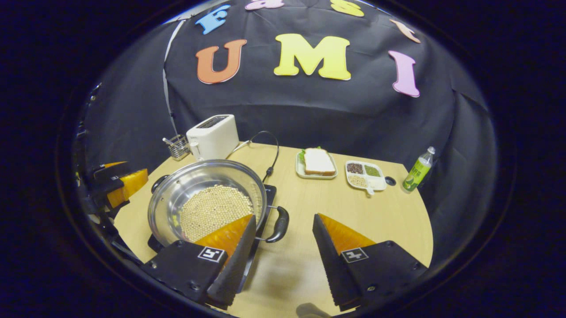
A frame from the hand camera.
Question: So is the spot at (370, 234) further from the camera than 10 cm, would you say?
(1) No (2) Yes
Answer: 2

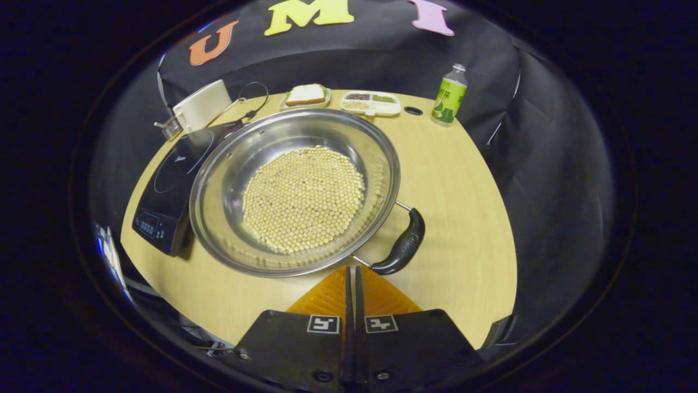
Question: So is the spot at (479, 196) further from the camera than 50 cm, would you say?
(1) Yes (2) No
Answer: 2

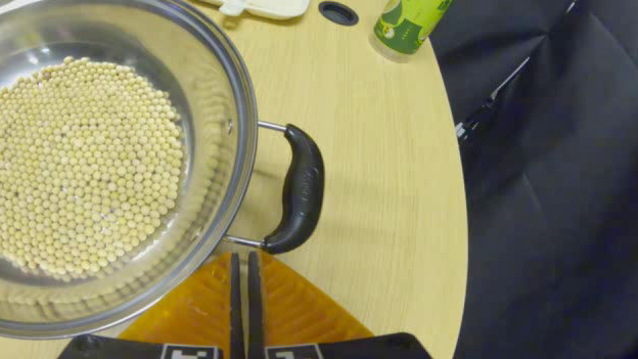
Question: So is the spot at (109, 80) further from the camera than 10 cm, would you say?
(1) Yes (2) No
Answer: 1

